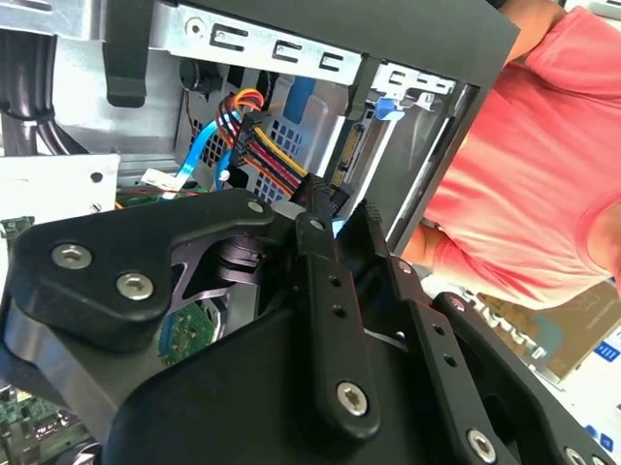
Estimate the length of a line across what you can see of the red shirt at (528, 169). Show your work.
True size ≈ 49.7 cm
Edge pixels: (508, 299), (551, 31)
Size in the image = √((551 − 508)² + (299 − 31)²) = 271 px
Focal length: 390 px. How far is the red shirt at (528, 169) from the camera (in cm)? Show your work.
Distance from the camera = focal length × true size ÷ size in the image = 390 × 49.7 ÷ 271 = 71.5 cm
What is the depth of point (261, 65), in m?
0.116
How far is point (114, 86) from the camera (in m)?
0.090
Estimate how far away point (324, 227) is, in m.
0.120
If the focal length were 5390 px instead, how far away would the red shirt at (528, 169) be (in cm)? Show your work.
Distance from the camera = focal length × true size ÷ size in the image = 5390 × 49.7 ÷ 271 = 988.5 cm
